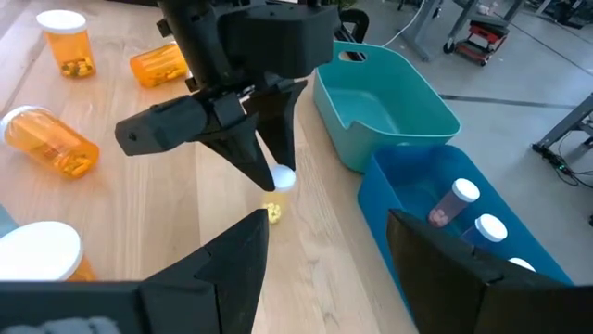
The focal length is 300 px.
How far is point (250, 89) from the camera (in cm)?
21.9
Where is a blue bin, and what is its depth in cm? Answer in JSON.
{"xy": [412, 173], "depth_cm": 36.2}
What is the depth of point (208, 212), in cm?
29.0
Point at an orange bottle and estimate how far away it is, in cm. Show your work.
Pixel: (159, 65)
Edges: (153, 50), (164, 81)
Apparent span = sqrt((164 - 153)^2 + (81 - 50)^2) = 33 px
Real span: about 4.0 cm
Distance from the camera = focal length * real span / apparent span = 300 * 4.0 / 33 = 36.4 cm
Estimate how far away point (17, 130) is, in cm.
26.0
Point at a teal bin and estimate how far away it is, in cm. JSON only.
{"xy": [382, 107], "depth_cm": 48.3}
